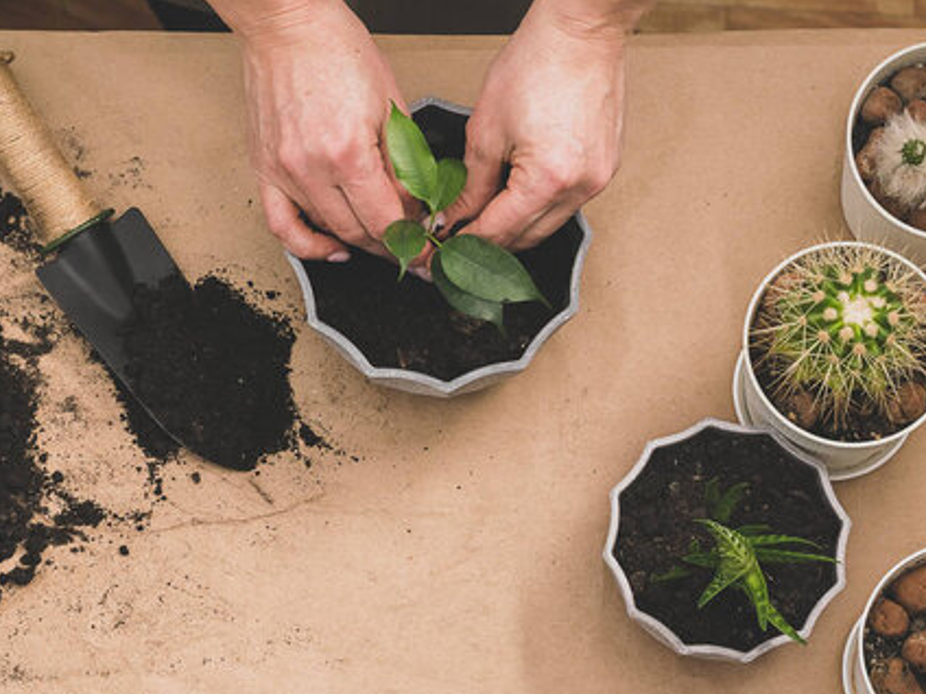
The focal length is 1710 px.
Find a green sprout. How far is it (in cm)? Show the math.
Position in the image: (459, 254)
Edge pixels: (387, 118), (503, 328)
Size in pixels = √((503 − 387)² + (328 − 118)²) = 240 px
Physical size ≈ 12.3 cm
Distance from the camera = focal length × physical size / size in pixels = 1710 × 12.3 / 240 = 87.6 cm
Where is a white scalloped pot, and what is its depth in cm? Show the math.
Position in the image: (431, 380)
Edge pixels: (337, 352), (579, 282)
Size in pixels = √((579 − 337)² + (352 − 282)²) = 252 px
Physical size ≈ 13.8 cm
Distance from the camera = focal length × physical size / size in pixels = 1710 × 13.8 / 252 = 93.6 cm
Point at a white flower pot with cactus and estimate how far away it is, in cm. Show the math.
Position in the image: (846, 354)
Edge pixels: (804, 452), (889, 252)
Size in pixels = √((889 − 804)² + (452 − 252)²) = 217 px
Physical size ≈ 11.9 cm
Distance from the camera = focal length × physical size / size in pixels = 1710 × 11.9 / 217 = 93.8 cm
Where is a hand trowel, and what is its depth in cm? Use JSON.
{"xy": [57, 206], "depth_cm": 97.8}
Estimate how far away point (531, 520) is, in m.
0.999
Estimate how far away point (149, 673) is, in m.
0.983
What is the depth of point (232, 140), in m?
1.022
